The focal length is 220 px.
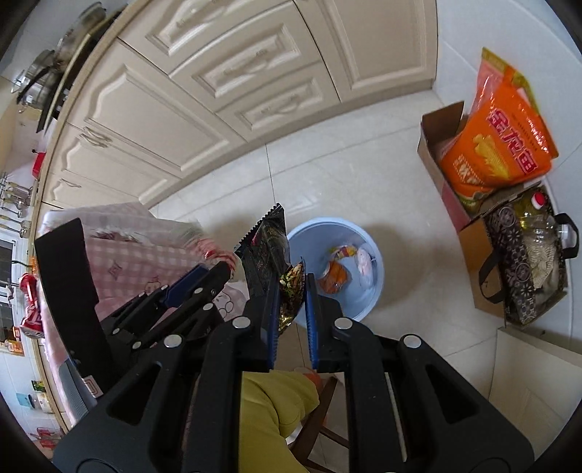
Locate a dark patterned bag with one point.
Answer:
(524, 262)

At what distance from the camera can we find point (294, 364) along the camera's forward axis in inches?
26.73

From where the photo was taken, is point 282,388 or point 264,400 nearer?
point 264,400

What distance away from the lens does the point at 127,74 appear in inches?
15.94

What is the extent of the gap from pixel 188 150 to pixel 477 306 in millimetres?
1191

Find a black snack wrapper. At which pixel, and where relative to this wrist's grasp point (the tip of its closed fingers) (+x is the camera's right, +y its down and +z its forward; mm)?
(269, 251), offset (-15, -20, 7)

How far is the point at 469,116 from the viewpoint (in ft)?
1.23

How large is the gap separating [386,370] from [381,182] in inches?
28.58

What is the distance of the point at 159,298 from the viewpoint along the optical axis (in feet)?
0.52

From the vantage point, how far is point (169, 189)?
107.5 cm

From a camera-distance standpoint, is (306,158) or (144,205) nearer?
(306,158)

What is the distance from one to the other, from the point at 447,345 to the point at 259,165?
0.99 meters

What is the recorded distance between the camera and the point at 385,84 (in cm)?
65.2

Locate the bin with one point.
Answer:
[378,262]

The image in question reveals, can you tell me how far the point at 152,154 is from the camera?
2.576ft

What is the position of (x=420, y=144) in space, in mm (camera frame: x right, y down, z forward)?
(400, -246, 590)

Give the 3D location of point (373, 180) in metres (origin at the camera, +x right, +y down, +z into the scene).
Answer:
(0.274, -0.147, 0.724)

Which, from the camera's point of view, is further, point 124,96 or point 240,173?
point 240,173

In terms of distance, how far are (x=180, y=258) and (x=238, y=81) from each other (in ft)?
1.76

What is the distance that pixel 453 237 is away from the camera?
1.895 ft
